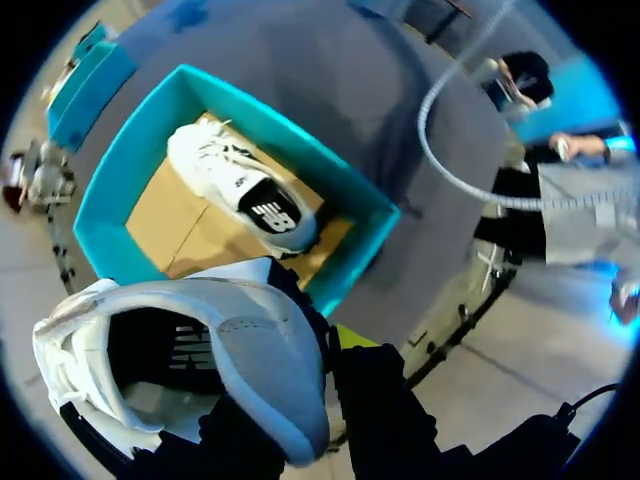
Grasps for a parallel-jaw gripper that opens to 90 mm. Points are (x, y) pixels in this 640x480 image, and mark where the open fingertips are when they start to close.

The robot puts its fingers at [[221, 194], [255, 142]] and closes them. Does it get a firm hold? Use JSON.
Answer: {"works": false, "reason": "finger_hits_object"}

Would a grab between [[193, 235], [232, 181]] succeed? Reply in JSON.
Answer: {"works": false, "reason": "finger_hits_object"}

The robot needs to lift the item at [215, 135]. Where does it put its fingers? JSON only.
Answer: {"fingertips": [[223, 217], [264, 161]]}

